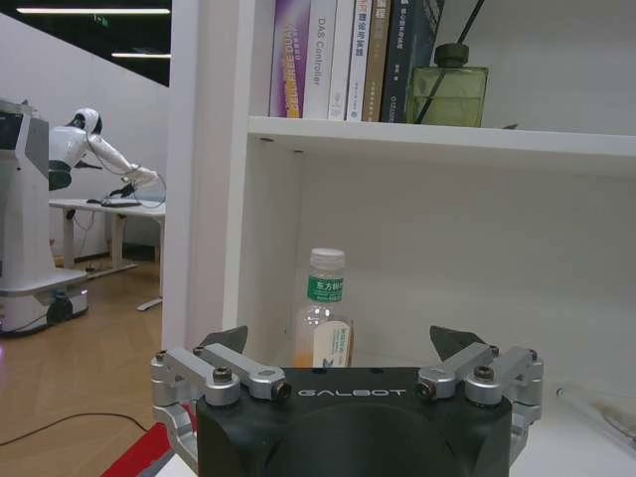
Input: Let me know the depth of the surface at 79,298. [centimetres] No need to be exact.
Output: ~260cm.
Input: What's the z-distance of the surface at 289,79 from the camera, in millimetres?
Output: ~463mm.
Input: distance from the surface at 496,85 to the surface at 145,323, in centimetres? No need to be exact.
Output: ~260cm.
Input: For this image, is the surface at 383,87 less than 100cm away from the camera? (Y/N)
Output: Y.
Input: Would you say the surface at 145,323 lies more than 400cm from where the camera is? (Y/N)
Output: N.
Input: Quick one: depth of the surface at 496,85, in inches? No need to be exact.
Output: ~23in.
